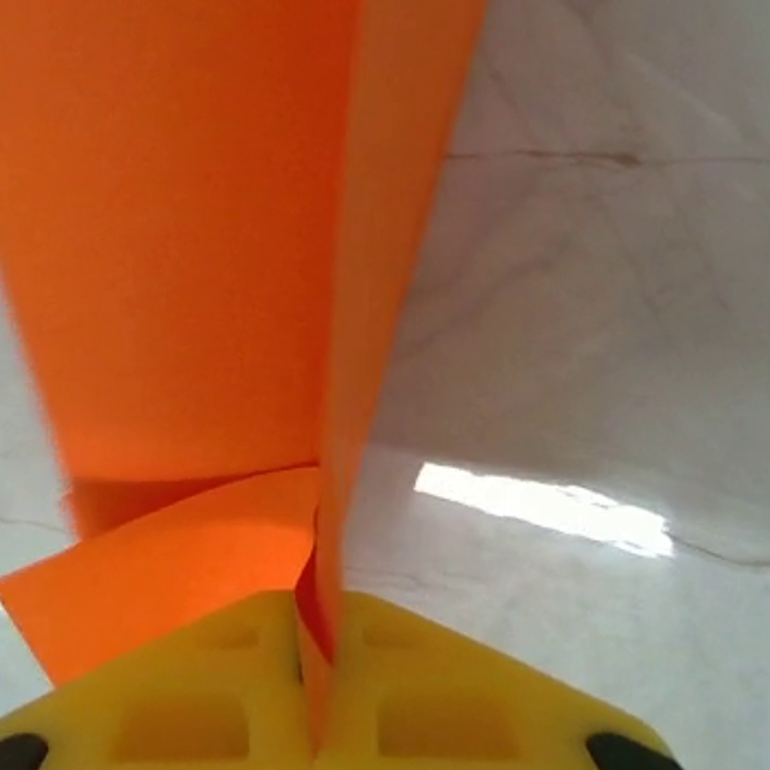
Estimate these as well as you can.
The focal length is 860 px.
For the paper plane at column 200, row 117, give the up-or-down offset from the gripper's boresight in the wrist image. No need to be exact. 0.05 m up
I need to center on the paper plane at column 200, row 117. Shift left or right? left
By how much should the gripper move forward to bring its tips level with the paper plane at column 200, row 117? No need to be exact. approximately 0.04 m
